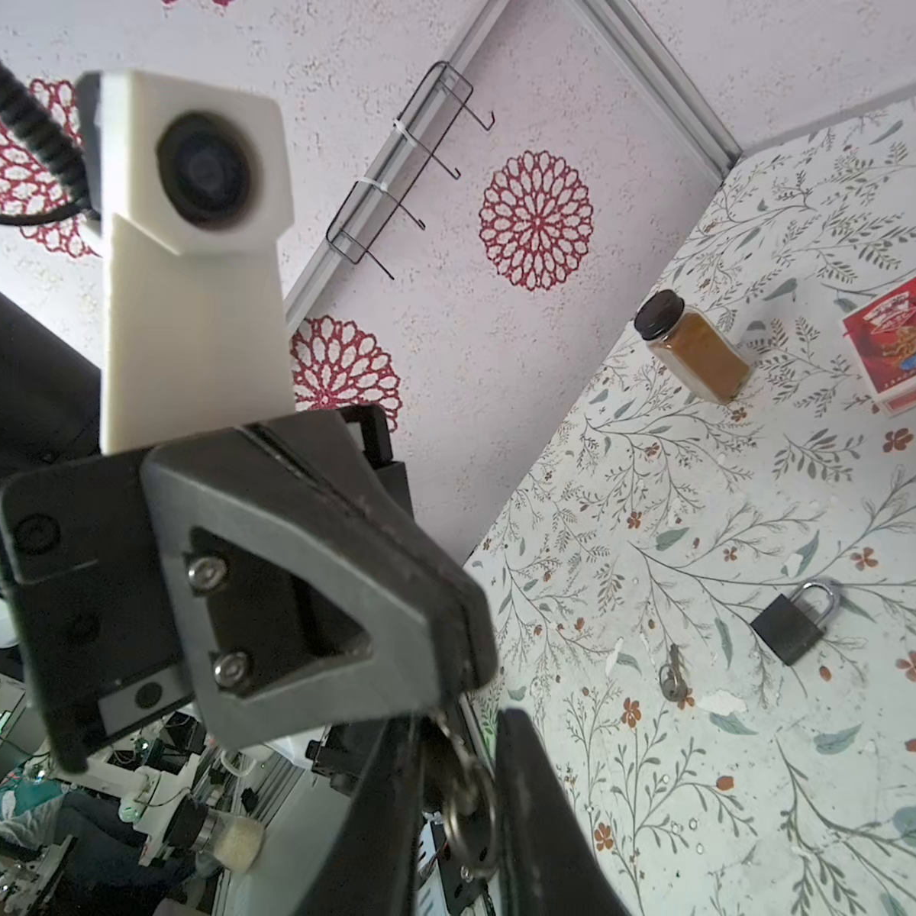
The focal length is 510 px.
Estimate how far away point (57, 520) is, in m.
0.103
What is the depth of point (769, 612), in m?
0.327
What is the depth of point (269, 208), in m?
0.122
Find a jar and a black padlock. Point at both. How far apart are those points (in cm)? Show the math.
Jar: pixel (682, 335), depth: about 43.9 cm
Black padlock: pixel (788, 631), depth: about 31.1 cm
Difference across the image: about 19.5 cm
Depth difference = 43.9 - 31.1 = 12.8 cm
Total distance = sqrt(difference across the image^2 + depth difference^2) = sqrt(19.5^2 + 12.8^2) = 23.3 cm
